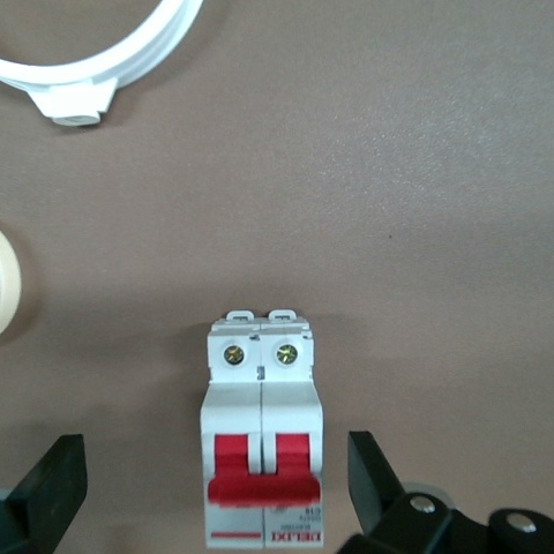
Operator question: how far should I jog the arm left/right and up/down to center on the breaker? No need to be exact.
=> 15 mm to the right and 20 mm up in the gripper frame.
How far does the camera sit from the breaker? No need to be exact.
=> The breaker sits about 128 mm away.
